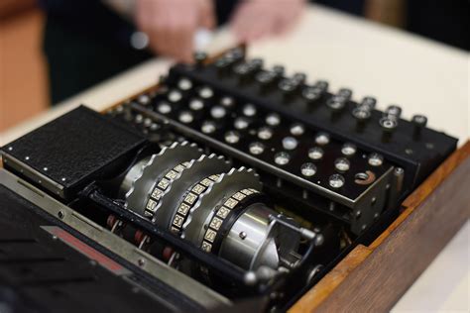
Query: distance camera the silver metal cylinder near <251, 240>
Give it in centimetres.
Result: 105.5 centimetres
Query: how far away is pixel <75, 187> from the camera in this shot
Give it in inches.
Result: 43.4 inches
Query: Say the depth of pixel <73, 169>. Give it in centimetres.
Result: 111.7 centimetres
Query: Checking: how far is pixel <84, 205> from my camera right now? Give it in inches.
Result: 43.8 inches
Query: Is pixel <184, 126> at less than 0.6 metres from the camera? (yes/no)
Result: No
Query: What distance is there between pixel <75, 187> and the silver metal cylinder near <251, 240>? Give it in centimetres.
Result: 20.1 centimetres
